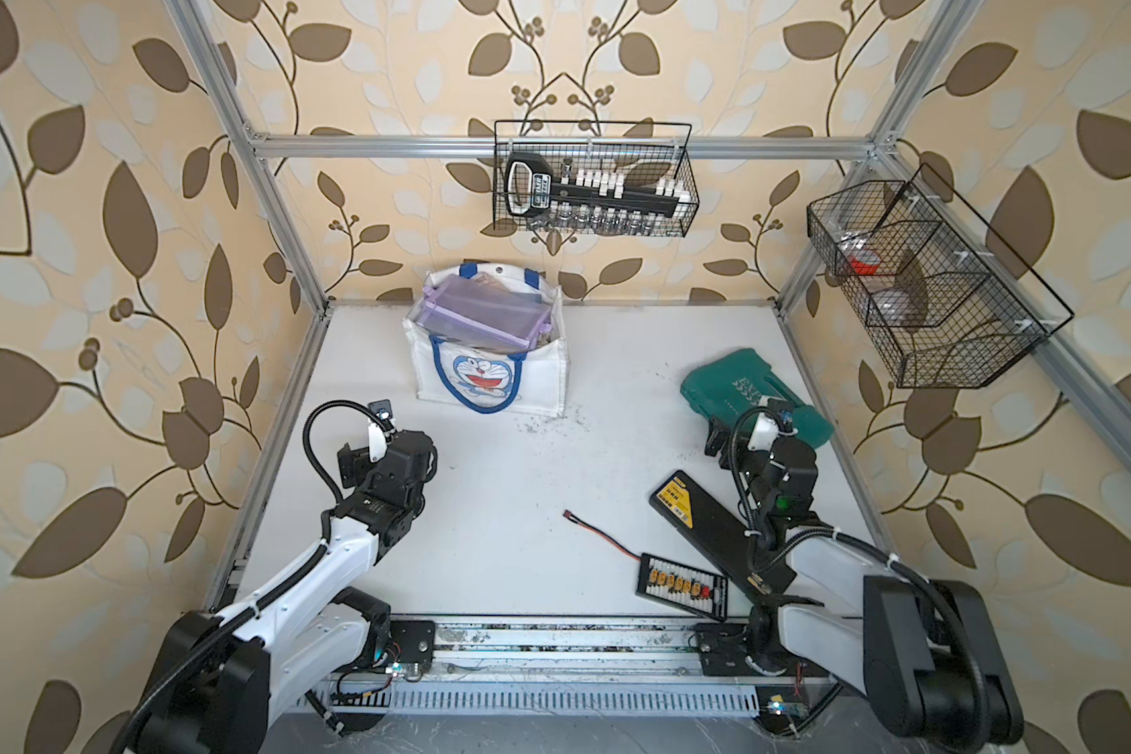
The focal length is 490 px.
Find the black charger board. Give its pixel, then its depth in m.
(672, 584), 0.798 m
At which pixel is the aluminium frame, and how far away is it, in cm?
(446, 648), 76.4 cm
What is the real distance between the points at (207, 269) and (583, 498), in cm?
78.9
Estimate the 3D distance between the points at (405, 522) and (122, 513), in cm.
39.8
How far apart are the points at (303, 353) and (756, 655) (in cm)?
109.5
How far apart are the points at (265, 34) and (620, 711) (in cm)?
120.1
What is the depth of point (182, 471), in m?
0.792
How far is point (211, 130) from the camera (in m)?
0.881
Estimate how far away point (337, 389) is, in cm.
107.9
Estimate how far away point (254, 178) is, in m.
0.972
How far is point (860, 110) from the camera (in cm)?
89.6
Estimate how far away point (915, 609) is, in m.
0.439
